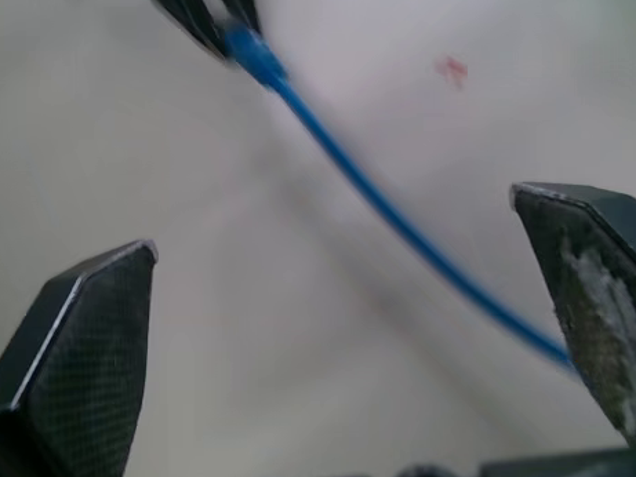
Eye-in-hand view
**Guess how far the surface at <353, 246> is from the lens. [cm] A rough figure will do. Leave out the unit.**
17

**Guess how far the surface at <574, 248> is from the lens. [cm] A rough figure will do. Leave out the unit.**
8

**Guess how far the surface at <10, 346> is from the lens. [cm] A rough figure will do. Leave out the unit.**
7

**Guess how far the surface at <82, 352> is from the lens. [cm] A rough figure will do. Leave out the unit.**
7

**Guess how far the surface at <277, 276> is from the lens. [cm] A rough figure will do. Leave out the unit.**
16

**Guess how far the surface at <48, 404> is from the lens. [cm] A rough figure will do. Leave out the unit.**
6

